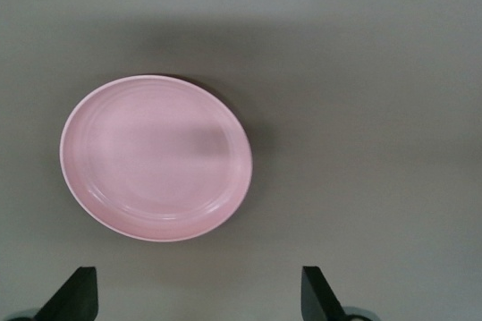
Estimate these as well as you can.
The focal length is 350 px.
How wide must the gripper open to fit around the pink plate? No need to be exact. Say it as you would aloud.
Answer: Nineteen centimetres.
